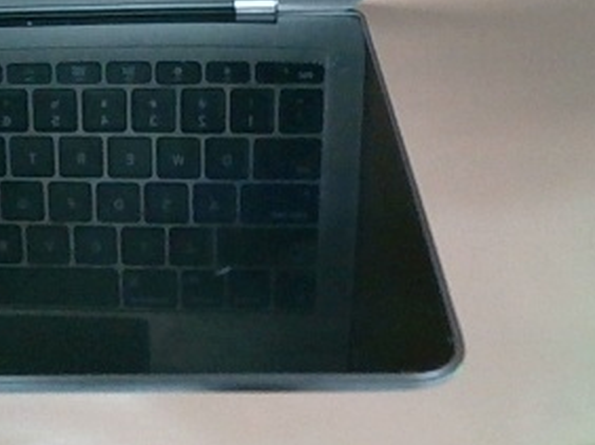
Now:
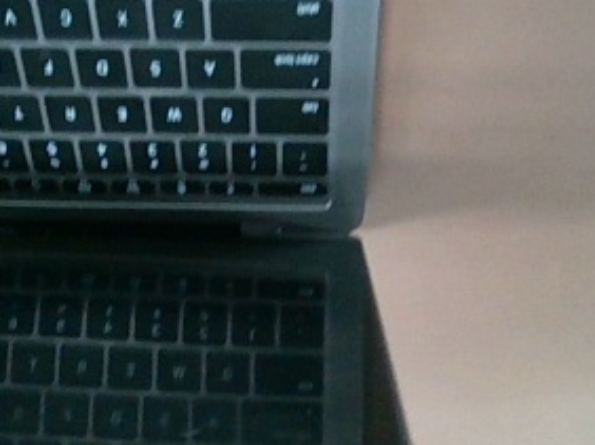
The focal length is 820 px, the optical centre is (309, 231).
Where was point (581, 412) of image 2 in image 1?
[588, 210]
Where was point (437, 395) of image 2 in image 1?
[442, 197]
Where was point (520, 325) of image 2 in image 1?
[528, 114]
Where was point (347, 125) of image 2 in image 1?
out of view
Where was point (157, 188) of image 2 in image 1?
out of view
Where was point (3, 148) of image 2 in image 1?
out of view
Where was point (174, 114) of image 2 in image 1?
out of view
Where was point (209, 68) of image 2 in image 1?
out of view
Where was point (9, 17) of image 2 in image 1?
out of view
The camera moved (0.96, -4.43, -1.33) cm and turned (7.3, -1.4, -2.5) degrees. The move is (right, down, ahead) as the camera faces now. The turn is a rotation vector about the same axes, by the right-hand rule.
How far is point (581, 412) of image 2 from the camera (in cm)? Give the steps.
Match in image 1: (588, 210)
Lens distortion: small
Corrected for the turn = (588, 210) rotated by (-7.3, 1.4, 2.5) degrees = (611, 328)
Disparity in y = 328 - 412 = -84 px
Pixels from centre = 328 - 231 = 97 px
Depth = (focal length × move down - pixels from centre × move ahead) / disparity = (820 × (-4.43) - 97 × (-1.33)) / (-84) = (-3632.6 - (-129.01)) / (-84) = -3503.59 / (-84) = 41.7 cm
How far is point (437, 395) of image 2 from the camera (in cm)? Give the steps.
Match in image 1: (442, 197)
Lens distortion: small
Corrected for the turn = (442, 197) rotated by (-7.3, 1.4, 2.5) degrees = (462, 308)
Disparity in y = 308 - 395 = -87 px
Pixels from centre = 308 - 231 = 77 px
Depth = (focal length × move down - pixels from centre × move ahead) / disparity = (820 × (-4.43) - 77 × (-1.33)) / (-87) = (-3632.6 - (-102.41)) / (-87) = -3530.19 / (-87) = 40.6 cm
